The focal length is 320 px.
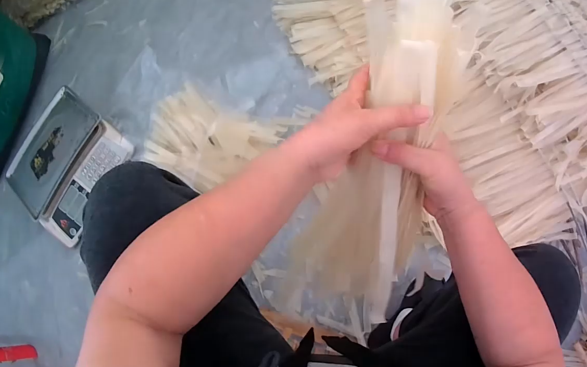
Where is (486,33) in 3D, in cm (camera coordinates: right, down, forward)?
(50.5, -41.6, 67.8)

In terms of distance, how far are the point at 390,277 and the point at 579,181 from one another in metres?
0.678

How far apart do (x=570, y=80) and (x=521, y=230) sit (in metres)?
0.447

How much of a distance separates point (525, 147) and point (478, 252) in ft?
1.880

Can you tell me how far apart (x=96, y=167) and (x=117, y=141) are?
0.300 feet

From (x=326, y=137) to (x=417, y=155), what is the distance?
0.088 m

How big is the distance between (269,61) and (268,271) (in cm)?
58.2

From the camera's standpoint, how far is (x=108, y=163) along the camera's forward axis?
2.437ft

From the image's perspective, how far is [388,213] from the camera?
12.12 inches

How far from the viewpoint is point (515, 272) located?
0.849 ft

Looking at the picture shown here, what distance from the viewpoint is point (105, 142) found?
743 millimetres

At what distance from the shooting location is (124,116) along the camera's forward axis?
81.9 cm

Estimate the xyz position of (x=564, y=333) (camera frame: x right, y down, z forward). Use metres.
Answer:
(0.349, 0.197, 0.270)

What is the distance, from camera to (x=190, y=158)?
0.722 metres

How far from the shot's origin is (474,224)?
11.03 inches

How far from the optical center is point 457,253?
29.7 centimetres

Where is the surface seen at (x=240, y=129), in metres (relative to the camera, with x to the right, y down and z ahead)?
(-0.127, -0.128, 0.753)

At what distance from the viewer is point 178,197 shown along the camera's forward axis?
0.324 metres
